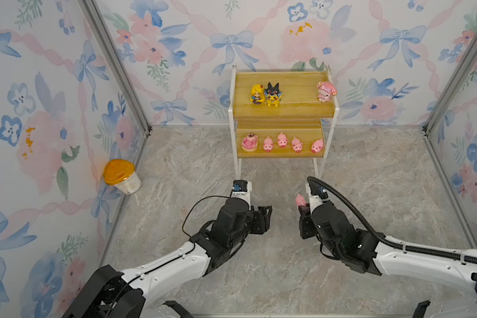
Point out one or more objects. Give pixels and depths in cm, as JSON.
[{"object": "pink toy with blue bow", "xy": [326, 90], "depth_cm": 78.8}, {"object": "pink bear toy on cookie", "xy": [249, 142], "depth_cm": 92.7}, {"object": "pink pig toy lying", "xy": [297, 146], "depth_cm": 93.0}, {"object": "yellow bear toy", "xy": [258, 94], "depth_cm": 80.2}, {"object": "black yellow duck toy", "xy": [273, 94], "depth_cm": 77.9}, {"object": "wooden two-tier shelf", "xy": [288, 114], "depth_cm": 80.3}]
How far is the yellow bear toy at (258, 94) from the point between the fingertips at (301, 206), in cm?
33.8
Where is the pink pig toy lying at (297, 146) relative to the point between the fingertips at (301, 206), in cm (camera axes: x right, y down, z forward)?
-0.6, -17.7, 8.2
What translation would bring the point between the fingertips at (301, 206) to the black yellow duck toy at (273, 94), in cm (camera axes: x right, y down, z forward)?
-8.2, -30.7, -6.8
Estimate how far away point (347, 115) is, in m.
1.24
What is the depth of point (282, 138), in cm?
95.4
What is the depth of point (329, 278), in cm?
85.6
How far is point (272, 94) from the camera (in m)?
0.78
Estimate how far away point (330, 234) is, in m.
0.64
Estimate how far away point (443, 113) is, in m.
1.17
